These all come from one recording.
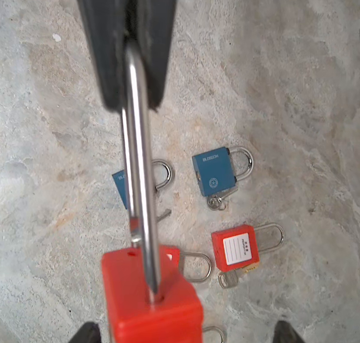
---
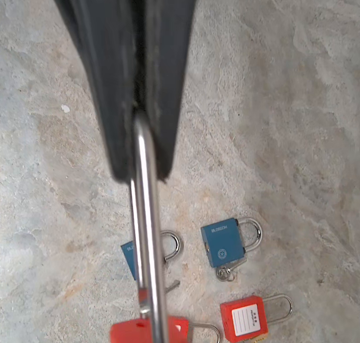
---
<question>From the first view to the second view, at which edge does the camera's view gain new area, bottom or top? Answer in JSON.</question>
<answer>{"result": "top"}</answer>
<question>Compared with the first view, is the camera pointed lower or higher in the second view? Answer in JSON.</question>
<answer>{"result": "higher"}</answer>
